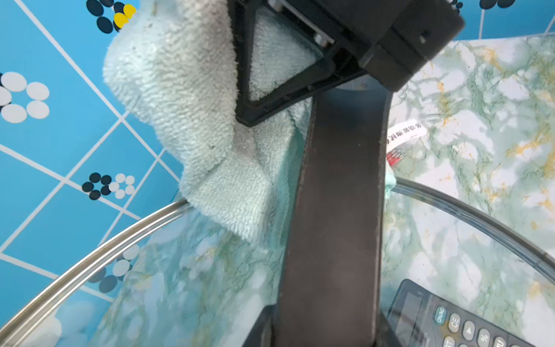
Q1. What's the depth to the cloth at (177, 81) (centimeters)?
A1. About 10.1 cm.

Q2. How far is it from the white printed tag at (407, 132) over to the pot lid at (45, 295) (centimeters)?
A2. About 44.3 cm.

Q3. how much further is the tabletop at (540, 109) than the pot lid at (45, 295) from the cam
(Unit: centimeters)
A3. About 16.9 cm.

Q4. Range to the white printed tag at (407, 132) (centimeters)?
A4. About 41.6 cm.

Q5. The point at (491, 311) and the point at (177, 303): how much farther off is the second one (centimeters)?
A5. About 17.2 cm.

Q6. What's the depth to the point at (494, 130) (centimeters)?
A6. About 35.9 cm.

